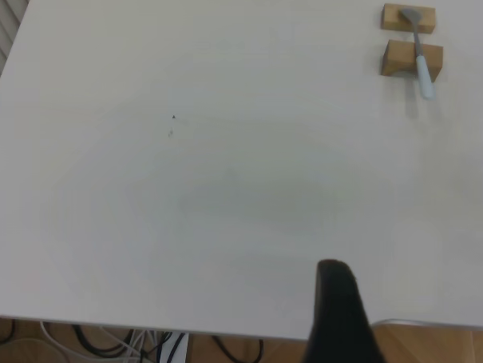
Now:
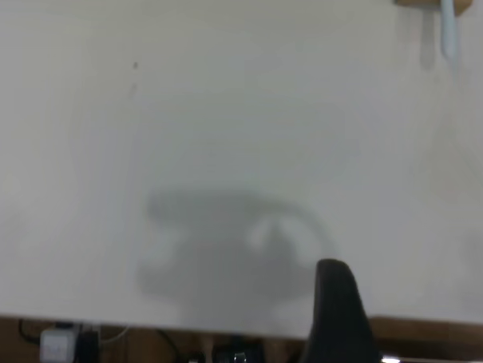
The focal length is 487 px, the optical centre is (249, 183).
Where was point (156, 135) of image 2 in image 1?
[186, 167]
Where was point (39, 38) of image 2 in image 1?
[96, 99]
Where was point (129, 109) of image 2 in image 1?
[165, 148]
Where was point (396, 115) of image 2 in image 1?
[390, 152]
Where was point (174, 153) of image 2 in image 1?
[201, 181]
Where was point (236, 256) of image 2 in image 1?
[255, 266]
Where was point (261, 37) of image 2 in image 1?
[274, 97]
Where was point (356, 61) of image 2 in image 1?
[353, 113]
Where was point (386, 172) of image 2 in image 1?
[386, 196]
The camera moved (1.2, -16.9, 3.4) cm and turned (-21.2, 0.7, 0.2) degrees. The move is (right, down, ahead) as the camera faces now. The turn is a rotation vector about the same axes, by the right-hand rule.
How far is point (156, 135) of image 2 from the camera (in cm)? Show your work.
Same point in image 1: (186, 167)
Lens distortion: small
Without the rotation = (186, 167) rotated by (21.2, -0.7, -0.2) degrees = (174, -24)
Parallax in y = -24 - 135 = -159 px
Pixels from centre = -24 - 183 = -207 px
Depth = (focal length * move down - pixels from centre * move ahead) / parallax = (487 * (-16.9) - (-207) * 3.4) / (-159) = (-8230.3 - (-703.8)) / (-159) = -7526.5 / (-159) = 47.3 cm
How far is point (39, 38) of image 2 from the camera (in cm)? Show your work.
Same point in image 1: (96, 99)
Lens distortion: small
Without the rotation = (96, 99) rotated by (21.2, -0.7, -0.2) degrees = (65, -110)
Parallax in y = -110 - 38 = -148 px
Pixels from centre = -110 - 183 = -293 px
Depth = (focal length * move down - pixels from centre * move ahead) / parallax = (487 * (-16.9) - (-293) * 3.4) / (-148) = (-8230.3 - (-996.2)) / (-148) = -7234.1 / (-148) = 48.9 cm
